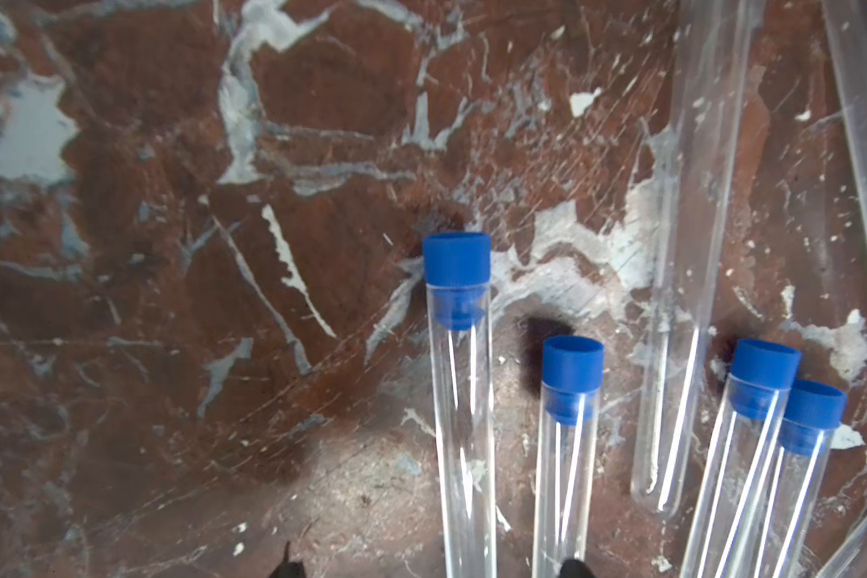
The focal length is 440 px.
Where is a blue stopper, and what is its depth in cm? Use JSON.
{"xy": [764, 363], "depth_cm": 12.5}
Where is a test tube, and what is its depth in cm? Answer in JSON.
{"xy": [573, 355], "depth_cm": 10.9}
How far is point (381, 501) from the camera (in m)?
0.12
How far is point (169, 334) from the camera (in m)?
0.10
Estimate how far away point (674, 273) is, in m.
0.12
